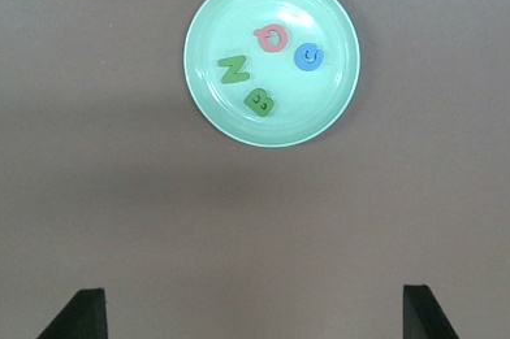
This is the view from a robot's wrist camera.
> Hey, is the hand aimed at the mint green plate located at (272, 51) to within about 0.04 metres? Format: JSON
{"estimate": false}
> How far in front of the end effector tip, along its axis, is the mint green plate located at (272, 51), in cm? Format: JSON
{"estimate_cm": 43}
